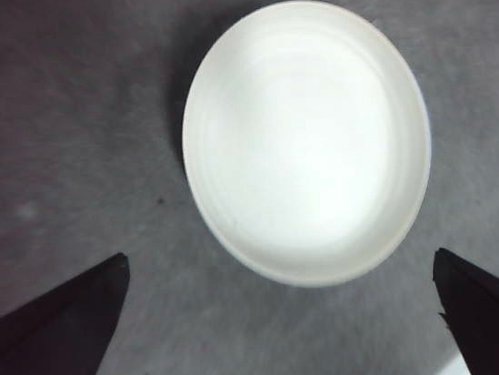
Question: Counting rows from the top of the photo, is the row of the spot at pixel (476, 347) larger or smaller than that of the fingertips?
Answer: Larger

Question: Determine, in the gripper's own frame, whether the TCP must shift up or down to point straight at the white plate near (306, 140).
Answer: Down

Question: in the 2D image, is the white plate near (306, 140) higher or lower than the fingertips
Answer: Higher

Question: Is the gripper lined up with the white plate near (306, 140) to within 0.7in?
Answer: No

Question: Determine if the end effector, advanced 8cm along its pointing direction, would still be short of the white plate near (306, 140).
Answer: Yes

